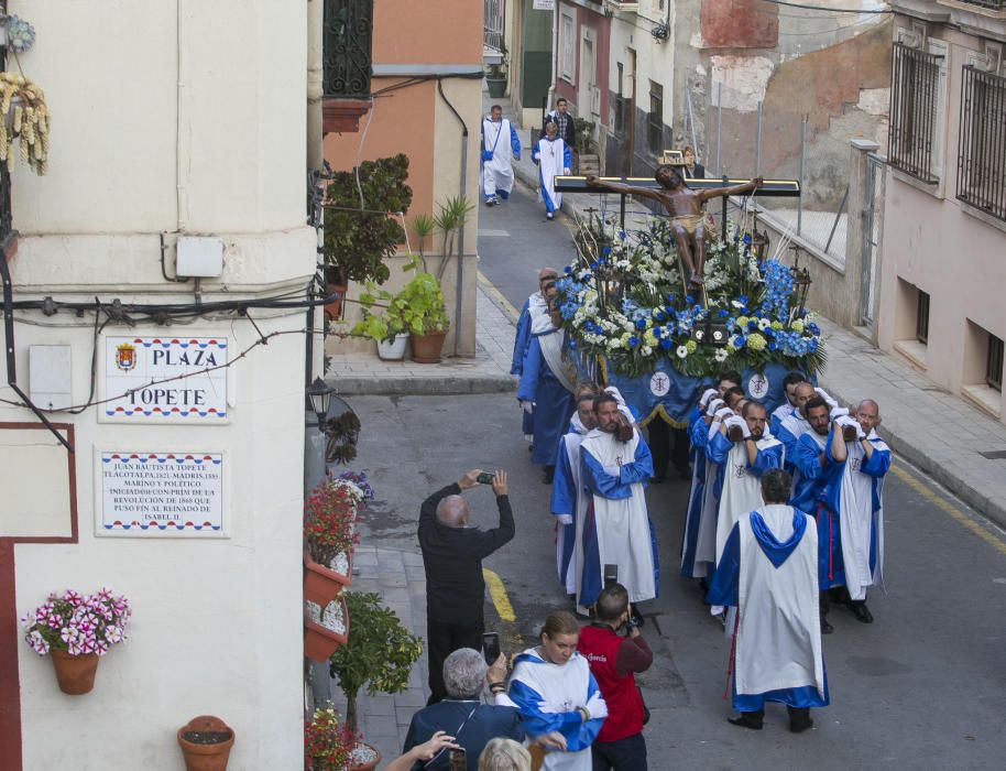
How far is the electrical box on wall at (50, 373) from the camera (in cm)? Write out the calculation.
Edge pixels: (50, 344), (50, 410)
Actual size ≈ 27.5 cm
Size in pixels = 410 - 344 = 66 px
Focal length ≈ 1750 px
Distance from the camera = focal length * actual size / size in pixels = 1750 * 27.5 / 66 = 729.2 cm
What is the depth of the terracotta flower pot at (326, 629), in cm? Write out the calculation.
Edge pixels: (343, 596), (307, 659)
Actual size ≈ 34.1 cm
Size in pixels = sqrt((343 - 307)^2 + (659 - 596)^2) = 73 px
Distance from the camera = focal length * actual size / size in pixels = 1750 * 34.1 / 73 = 817.5 cm
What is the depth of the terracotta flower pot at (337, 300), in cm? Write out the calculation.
Edge pixels: (338, 283), (332, 321)
Actual size ≈ 24.3 cm
Size in pixels = sqrt((338 - 332)^2 + (321 - 283)^2) = 38 px
Distance from the camera = focal length * actual size / size in pixels = 1750 * 24.3 / 38 = 1119.1 cm
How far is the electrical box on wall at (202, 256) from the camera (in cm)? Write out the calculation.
Edge pixels: (175, 256), (224, 256)
Actual size ≈ 20.4 cm
Size in pixels = 224 - 175 = 49 px
Distance from the camera = focal length * actual size / size in pixels = 1750 * 20.4 / 49 = 728.6 cm
